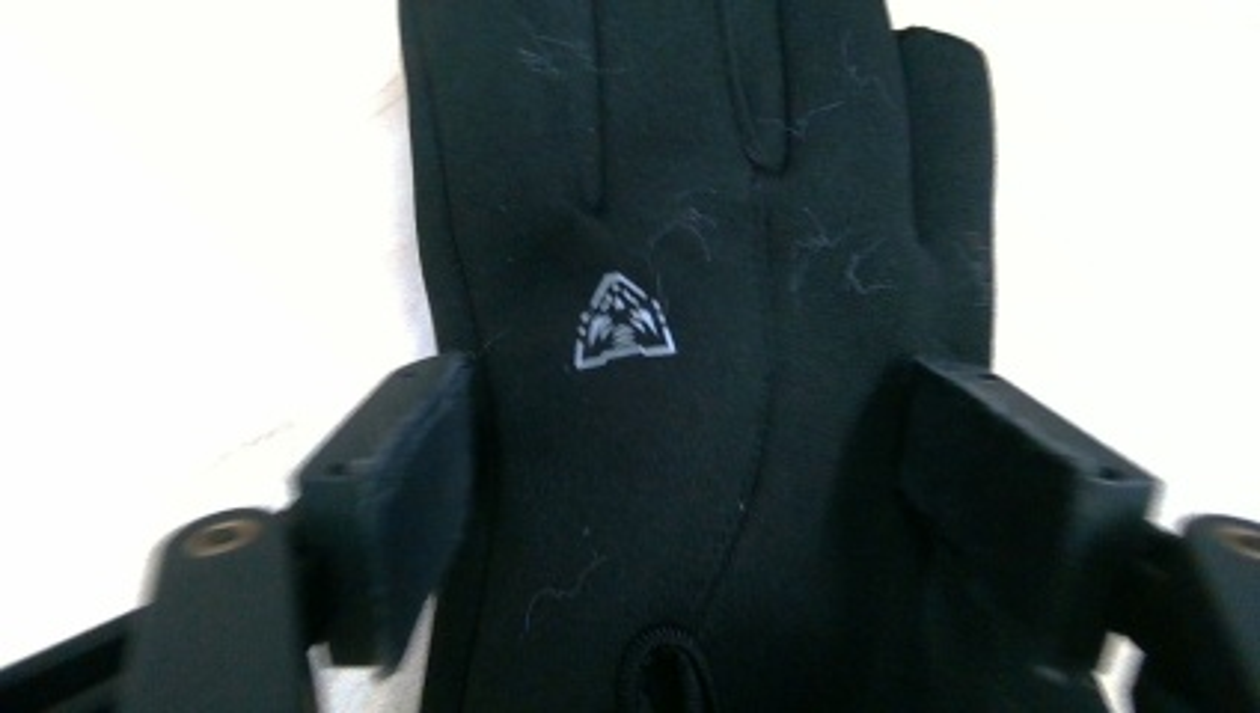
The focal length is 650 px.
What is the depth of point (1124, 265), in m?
0.13
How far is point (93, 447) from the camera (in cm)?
10.9
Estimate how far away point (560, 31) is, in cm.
10.3
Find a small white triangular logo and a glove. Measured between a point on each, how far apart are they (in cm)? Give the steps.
Small white triangular logo: pixel (625, 322), depth ≈ 9.2 cm
Glove: pixel (699, 298), depth ≈ 9.3 cm
Offset in the image plane ≈ 1.1 cm
Depth offset = 9.3 - 9.2 = 0.1 cm
Total distance = √(offset in the image plane² + depth offset²) = √(1.1² + 0.1²) = 1.1 cm
